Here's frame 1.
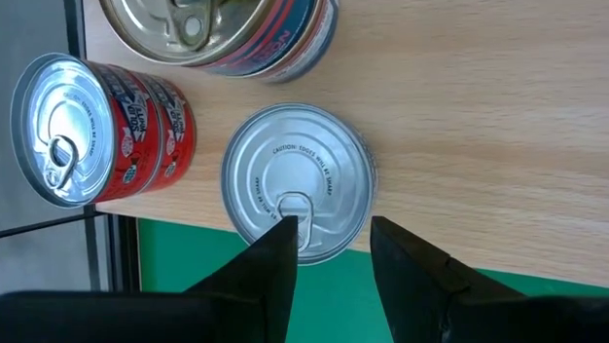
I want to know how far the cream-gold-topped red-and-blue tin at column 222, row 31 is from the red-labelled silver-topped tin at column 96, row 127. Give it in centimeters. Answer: Close to 10.1 centimeters.
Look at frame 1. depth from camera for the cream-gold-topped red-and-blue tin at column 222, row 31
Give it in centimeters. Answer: Somewhere near 11.3 centimeters.
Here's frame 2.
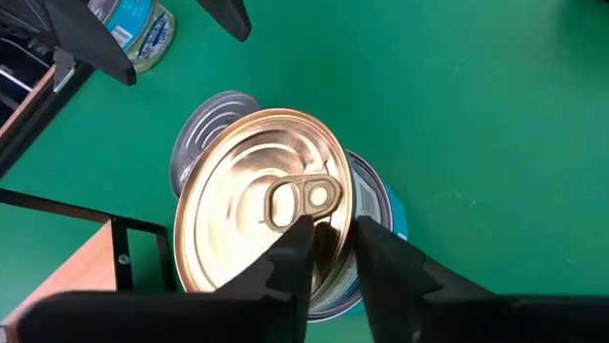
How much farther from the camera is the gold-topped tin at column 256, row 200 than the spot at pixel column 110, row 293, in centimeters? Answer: It's 9.0 centimeters farther away.
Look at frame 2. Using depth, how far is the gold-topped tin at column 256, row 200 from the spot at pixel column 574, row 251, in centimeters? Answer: roughly 13.2 centimeters
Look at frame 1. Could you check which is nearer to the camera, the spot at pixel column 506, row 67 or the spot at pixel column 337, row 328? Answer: The spot at pixel column 506, row 67, by the look of it.
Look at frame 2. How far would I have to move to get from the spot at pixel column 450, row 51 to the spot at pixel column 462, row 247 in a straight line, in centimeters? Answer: Roughly 11.0 centimeters in a straight line.
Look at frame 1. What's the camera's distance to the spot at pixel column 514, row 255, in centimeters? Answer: It's 16.1 centimeters away.
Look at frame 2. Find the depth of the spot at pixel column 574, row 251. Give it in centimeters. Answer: Maybe 12.8 centimeters.
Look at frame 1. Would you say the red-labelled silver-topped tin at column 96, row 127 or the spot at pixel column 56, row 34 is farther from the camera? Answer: Farther: the spot at pixel column 56, row 34
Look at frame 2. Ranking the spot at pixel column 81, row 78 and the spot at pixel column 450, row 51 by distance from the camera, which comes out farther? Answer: I think the spot at pixel column 81, row 78.
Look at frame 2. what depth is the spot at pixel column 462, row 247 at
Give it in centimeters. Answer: Its depth is about 14.8 centimeters.
